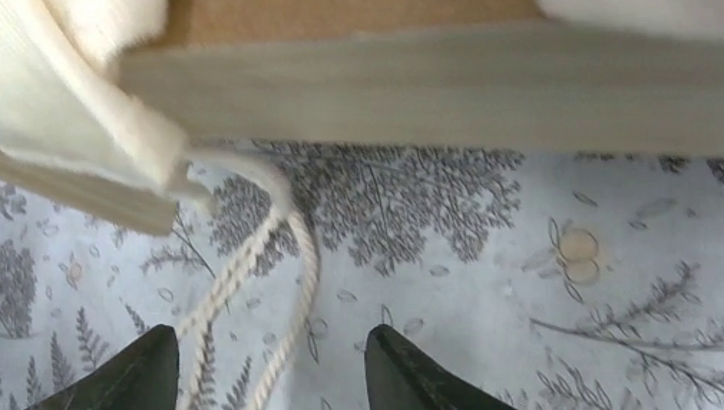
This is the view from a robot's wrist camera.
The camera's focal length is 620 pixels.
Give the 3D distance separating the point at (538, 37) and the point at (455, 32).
~1.0cm
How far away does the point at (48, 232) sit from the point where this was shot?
~28.8cm
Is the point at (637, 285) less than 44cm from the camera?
yes
